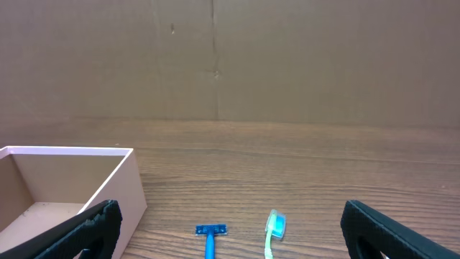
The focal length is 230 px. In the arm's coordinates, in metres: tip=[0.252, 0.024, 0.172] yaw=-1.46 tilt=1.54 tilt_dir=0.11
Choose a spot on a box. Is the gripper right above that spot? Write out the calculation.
Box: at (58, 179)
Where the gripper would land: below the picture
Gap right in the picture ≈ -0.256 m
Gap up in the picture ≈ 0.205 m
Picture right, in the arm's axes = (cos(yaw), sin(yaw)) = (cos(-1.46), sin(-1.46)) = (0.111, -0.994)
Picture up, in the arm's axes = (-sin(yaw), cos(yaw)) = (0.994, 0.111)
Move = gap right * picture right + gap up * picture up = -0.256 * (0.111, -0.994) + 0.205 * (0.994, 0.111) = (0.175, 0.277) m
Goal = tip + move = (0.252, 0.024) + (0.175, 0.277) = (0.427, 0.301) m
Distance to move = sqrt(0.175^2 + 0.277^2) = 0.328 m
Lined up (within 0.02 m)? 0.328 >= 0.02, so no
